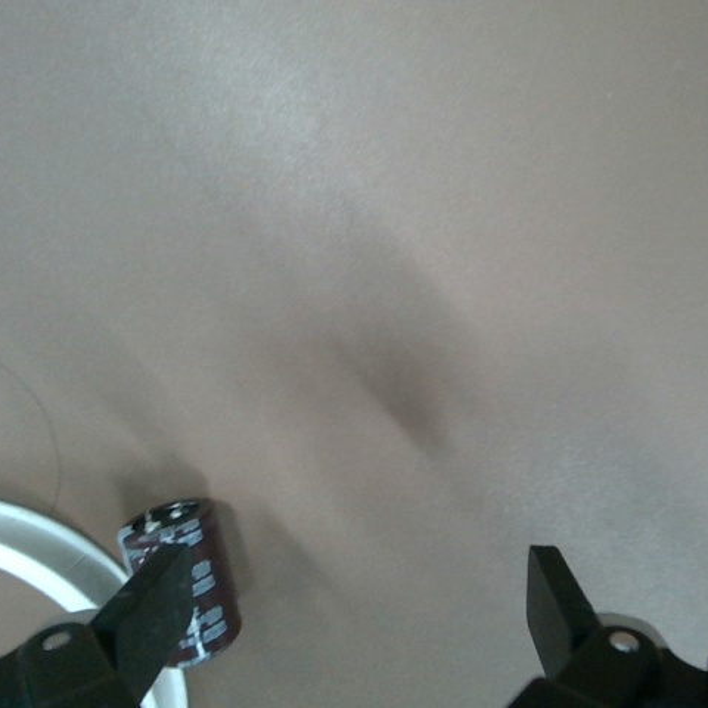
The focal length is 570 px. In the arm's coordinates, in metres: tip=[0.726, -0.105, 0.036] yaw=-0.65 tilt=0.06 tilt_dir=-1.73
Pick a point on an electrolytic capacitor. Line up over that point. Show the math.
Electrolytic capacitor: at (221, 586)
Going straight down, the gripper lands at: (363, 519)
Offset right in the picture ~ -0.045 m
Offset up in the picture ~ -0.013 m
Picture right, in the arm's axes = (cos(yaw), sin(yaw)) = (cos(-0.65), sin(-0.65)) = (0.796, -0.605)
Picture up, in the arm's axes = (-sin(yaw), cos(yaw)) = (0.605, 0.796)
Move = offset right * picture right + offset up * picture up = -0.045 * (0.796, -0.605) + (-0.013) * (0.605, 0.796) = (-0.044, 0.017) m
Target = tip + move = (0.726, -0.105) + (-0.044, 0.017) = (0.682, -0.088) m
Distance to move = sqrt((-0.044)**2 + 0.017**2) = 0.047 m
Lined up before the move (within 0.02 m)? 0.047 >= 0.02, so no
